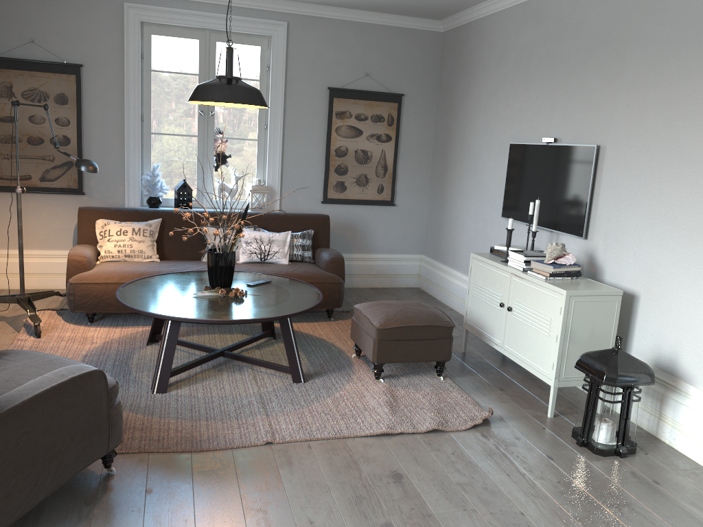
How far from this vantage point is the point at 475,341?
4.85 m

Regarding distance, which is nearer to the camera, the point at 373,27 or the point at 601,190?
the point at 601,190

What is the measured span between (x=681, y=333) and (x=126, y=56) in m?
4.83

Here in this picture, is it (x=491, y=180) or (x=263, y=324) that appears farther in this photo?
(x=491, y=180)

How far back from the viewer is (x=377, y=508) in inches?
99.5

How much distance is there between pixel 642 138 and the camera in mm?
3532

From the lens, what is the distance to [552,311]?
11.4 feet

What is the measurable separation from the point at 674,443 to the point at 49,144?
524 centimetres

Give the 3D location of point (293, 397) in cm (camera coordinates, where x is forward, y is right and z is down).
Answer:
(354, -34, 80)

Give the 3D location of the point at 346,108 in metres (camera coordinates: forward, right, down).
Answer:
(6.00, -0.05, -1.49)

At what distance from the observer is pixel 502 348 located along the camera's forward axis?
13.1 ft

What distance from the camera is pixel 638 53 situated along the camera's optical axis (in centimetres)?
357

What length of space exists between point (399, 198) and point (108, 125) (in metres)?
2.89

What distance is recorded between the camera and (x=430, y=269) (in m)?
6.34

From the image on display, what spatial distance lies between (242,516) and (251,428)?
74cm

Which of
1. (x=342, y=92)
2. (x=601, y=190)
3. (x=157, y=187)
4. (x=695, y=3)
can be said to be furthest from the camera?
(x=342, y=92)

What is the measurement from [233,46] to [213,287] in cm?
283

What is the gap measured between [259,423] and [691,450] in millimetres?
2231

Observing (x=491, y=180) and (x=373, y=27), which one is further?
(x=373, y=27)

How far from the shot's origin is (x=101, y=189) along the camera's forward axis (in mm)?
5565

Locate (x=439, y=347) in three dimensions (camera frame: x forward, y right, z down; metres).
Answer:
(3.87, 0.56, 0.56)

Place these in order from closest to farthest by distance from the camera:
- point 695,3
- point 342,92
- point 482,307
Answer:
point 695,3, point 482,307, point 342,92

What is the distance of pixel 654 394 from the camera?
11.1ft
